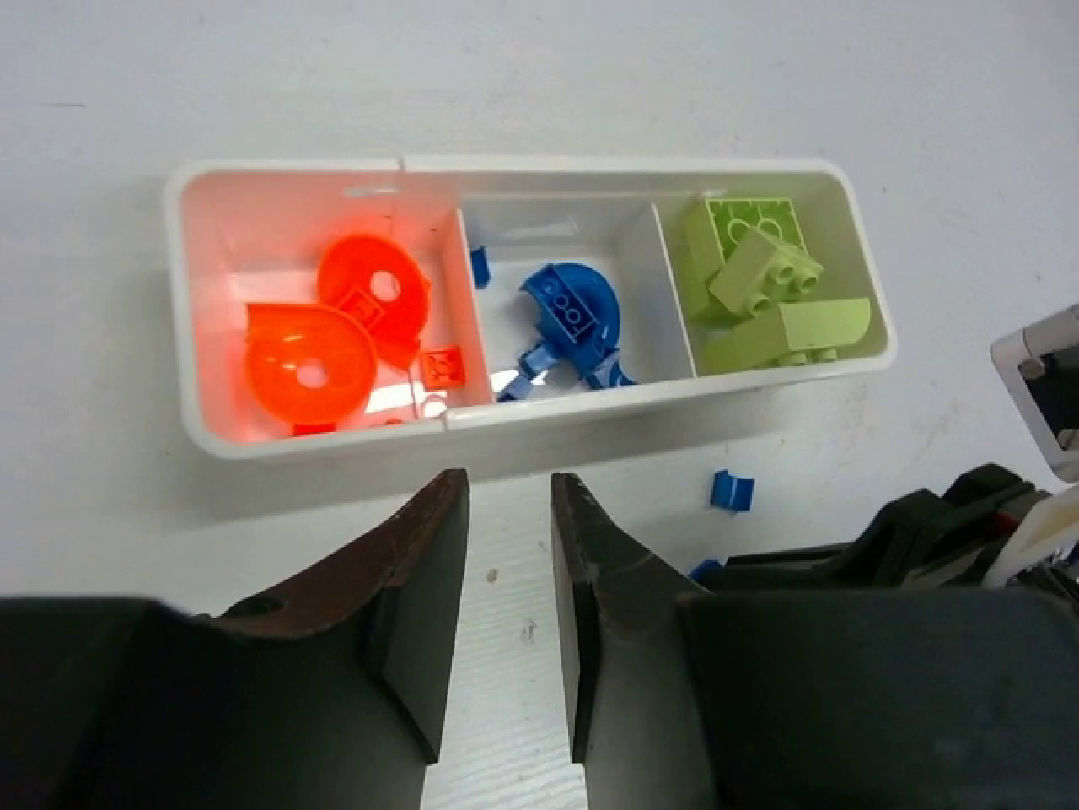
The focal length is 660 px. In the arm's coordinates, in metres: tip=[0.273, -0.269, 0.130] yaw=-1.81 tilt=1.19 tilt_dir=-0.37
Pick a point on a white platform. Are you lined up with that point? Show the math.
White platform: at (941, 102)
Spot straight below the gripper: (436, 537)
Gap right in the picture ≈ 0.316 m
Gap up in the picture ≈ 0.286 m
Picture right, in the arm's axes = (cos(yaw), sin(yaw)) = (cos(-1.81), sin(-1.81)) = (-0.237, -0.972)
Picture up, in the arm's axes = (-sin(yaw), cos(yaw)) = (0.972, -0.237)
Move = gap right · picture right + gap up · picture up = 0.316 · (-0.237, -0.972) + 0.286 · (0.972, -0.237) = (0.203, -0.375) m
Target = tip + move = (0.273, -0.269) + (0.203, -0.375) = (0.476, -0.644) m
Length of the move = √(0.203² + (-0.375)²) = 0.426 m
Lined up (within 0.02 m)? 0.426 ≥ 0.02, so no
